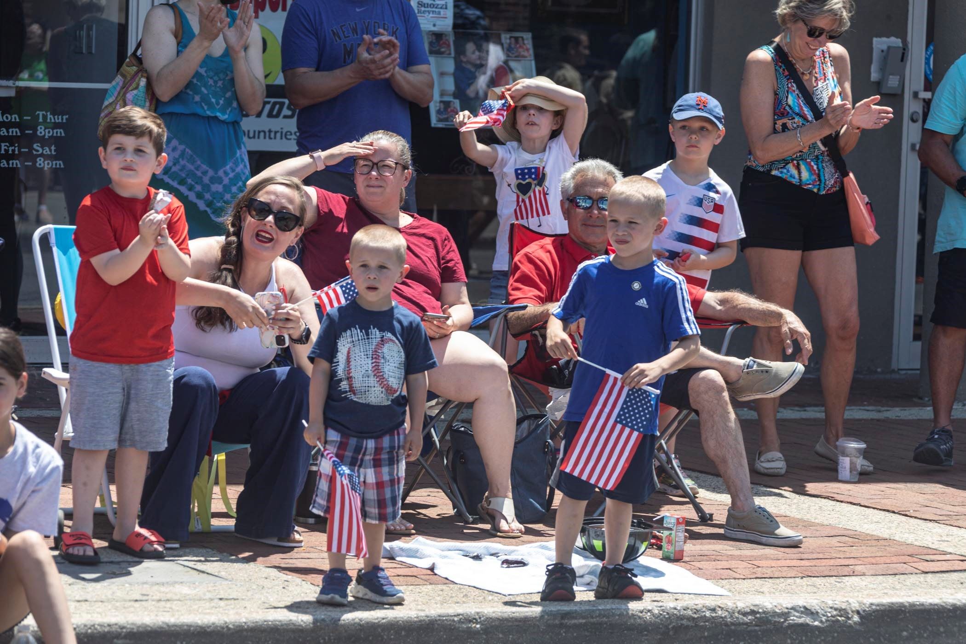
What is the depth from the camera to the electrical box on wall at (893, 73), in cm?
1665.6
